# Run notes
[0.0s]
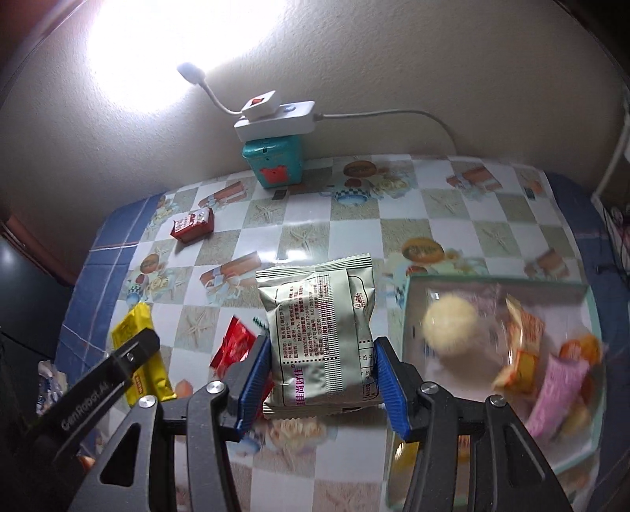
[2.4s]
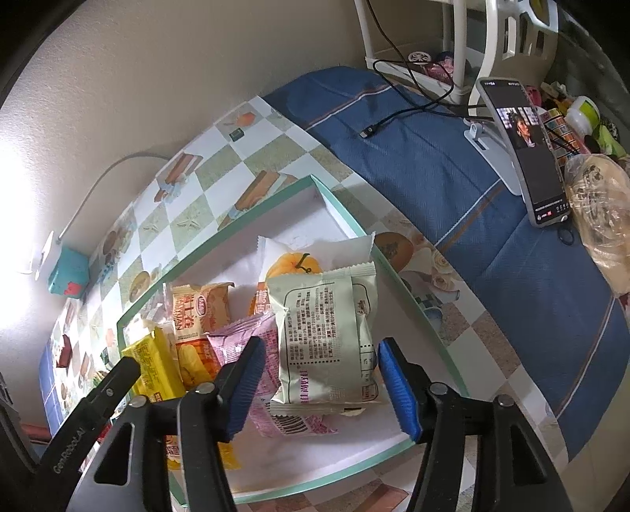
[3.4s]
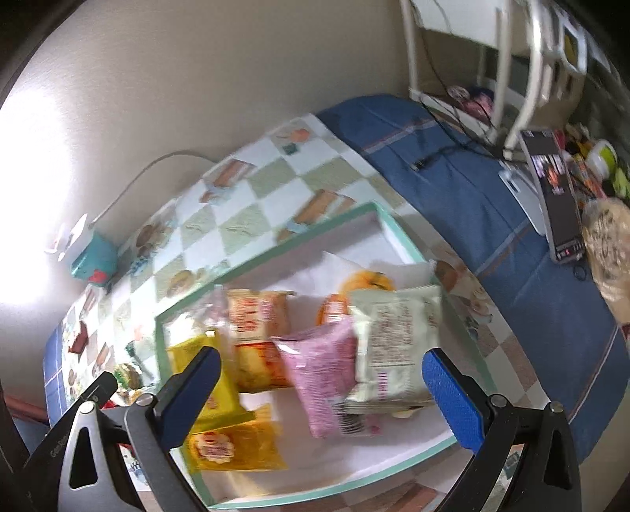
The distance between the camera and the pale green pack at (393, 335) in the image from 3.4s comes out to 14.1 cm.
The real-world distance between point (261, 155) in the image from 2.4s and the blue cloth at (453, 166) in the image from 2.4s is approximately 22.6 cm.
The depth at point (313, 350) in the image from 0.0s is 10.6 cm.
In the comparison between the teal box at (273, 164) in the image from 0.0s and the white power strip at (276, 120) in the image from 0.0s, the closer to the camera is the white power strip.
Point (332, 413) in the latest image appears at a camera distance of 14.9 cm.
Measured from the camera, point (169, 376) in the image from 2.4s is 15.4 cm away.
